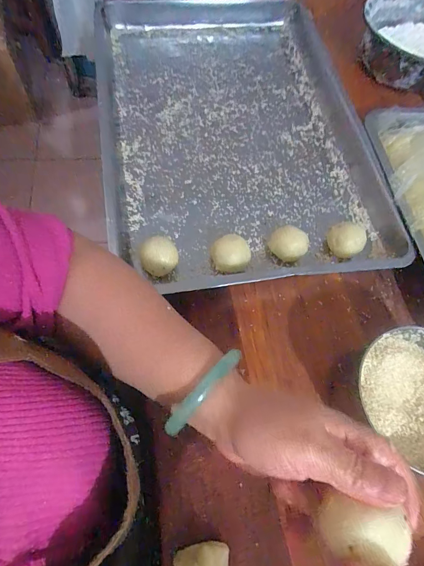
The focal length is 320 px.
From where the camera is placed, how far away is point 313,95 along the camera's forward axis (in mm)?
591

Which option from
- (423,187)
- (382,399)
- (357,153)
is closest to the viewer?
(382,399)

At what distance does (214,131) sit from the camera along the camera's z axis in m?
0.548

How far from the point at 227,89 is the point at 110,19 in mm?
264

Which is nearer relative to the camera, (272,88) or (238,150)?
(238,150)

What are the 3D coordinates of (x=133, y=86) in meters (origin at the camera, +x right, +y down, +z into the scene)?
(-0.134, -0.335, 0.571)

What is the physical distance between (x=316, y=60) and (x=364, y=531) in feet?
2.373

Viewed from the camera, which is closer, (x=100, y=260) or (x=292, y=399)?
(x=292, y=399)

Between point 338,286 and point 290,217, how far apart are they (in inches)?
4.85

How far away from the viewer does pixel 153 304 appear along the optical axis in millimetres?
257

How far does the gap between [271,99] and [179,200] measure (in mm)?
277

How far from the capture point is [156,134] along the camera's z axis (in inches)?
21.23

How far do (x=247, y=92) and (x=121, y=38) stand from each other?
274 millimetres

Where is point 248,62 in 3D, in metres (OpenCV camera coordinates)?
(0.068, -0.409, 0.625)

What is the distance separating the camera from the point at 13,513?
15.3 centimetres

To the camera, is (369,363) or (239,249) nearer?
(369,363)

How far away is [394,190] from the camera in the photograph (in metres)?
0.485

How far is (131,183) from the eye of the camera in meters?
0.484

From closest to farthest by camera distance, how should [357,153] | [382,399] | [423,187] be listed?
[382,399], [423,187], [357,153]

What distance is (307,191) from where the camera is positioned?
503mm

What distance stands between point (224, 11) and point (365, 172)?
43.9 cm

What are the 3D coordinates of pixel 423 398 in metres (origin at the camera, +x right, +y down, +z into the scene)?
(0.225, 0.123, 0.340)

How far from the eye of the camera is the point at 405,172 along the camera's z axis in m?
0.488
